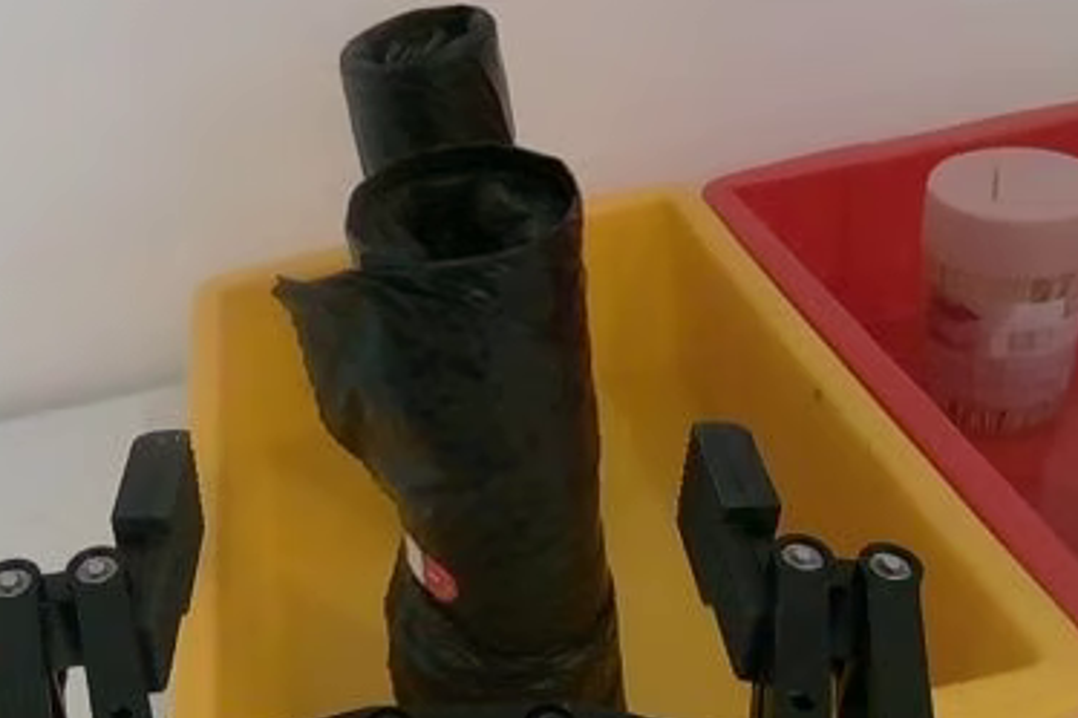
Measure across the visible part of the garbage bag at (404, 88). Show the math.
True size ≈ 4.4 cm
Endpoints: (346, 102), (501, 67)
Apparent size = √((501 - 346)² + (102 - 67)²) = 159 px
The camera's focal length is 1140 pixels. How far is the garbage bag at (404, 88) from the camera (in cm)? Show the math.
Distance from the camera = focal length · true size / apparent size = 1140 · 4.4 / 159 = 31.5 cm
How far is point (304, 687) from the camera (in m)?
0.350
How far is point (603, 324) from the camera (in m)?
0.464
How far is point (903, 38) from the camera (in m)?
0.454
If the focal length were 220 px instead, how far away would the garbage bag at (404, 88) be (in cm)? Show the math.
Distance from the camera = focal length · true size / apparent size = 220 · 4.4 / 159 = 6.1 cm
